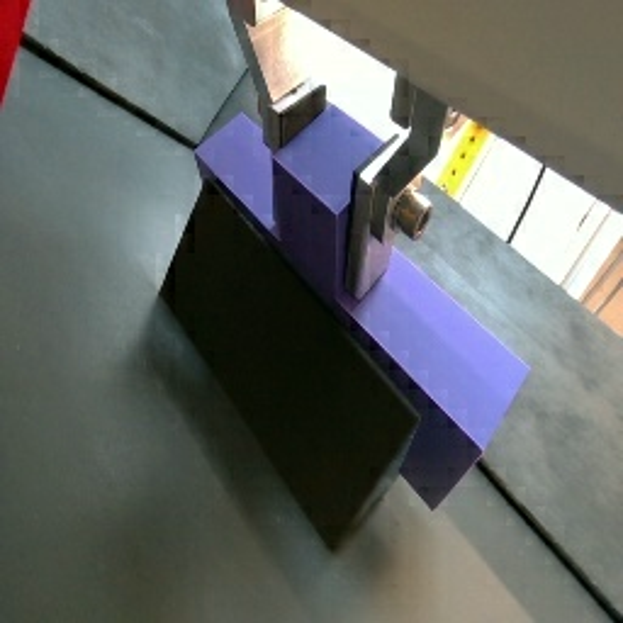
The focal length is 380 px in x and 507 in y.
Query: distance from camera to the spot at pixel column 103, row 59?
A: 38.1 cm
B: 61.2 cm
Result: A
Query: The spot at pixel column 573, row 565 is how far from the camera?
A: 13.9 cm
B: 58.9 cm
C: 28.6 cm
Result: C
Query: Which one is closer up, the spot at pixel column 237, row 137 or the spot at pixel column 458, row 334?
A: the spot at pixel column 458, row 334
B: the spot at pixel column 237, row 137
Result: A
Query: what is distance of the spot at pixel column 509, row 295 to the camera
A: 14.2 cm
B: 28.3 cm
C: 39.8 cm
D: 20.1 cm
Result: C
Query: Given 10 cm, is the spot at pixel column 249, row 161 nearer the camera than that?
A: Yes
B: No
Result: B
